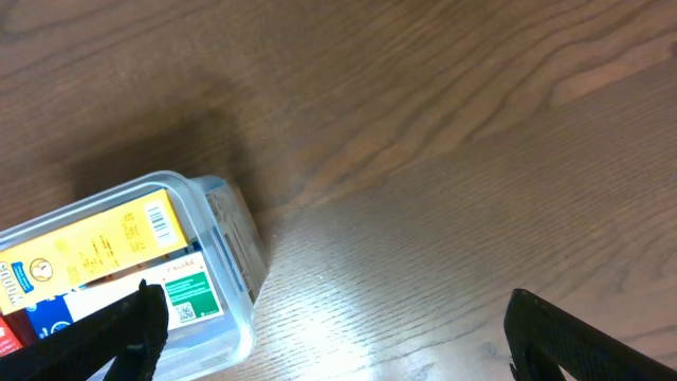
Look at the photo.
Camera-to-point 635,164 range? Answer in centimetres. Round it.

approx. 29 cm

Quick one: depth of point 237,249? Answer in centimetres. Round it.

approx. 25 cm

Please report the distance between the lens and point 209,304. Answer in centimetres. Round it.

approx. 26 cm

